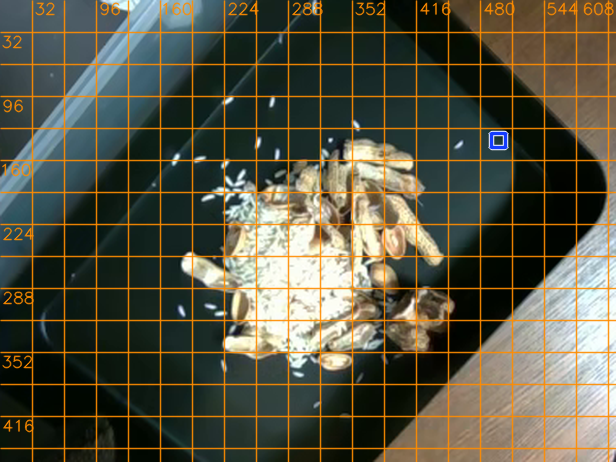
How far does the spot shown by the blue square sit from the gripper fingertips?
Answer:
0.225 m
